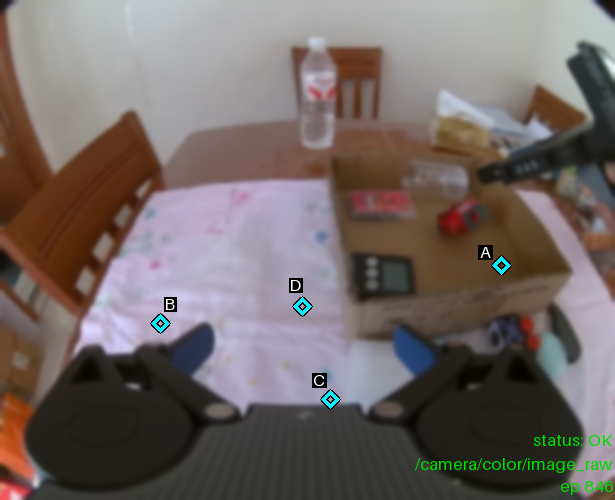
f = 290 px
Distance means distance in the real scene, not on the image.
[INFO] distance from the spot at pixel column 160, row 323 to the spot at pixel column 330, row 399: 19.3 centimetres
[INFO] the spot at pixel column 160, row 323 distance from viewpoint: 27.8 centimetres
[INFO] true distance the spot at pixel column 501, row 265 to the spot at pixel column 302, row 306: 25.0 centimetres
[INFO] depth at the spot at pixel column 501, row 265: 29.6 centimetres
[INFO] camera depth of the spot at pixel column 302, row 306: 29.2 centimetres
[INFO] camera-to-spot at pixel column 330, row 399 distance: 22.7 centimetres
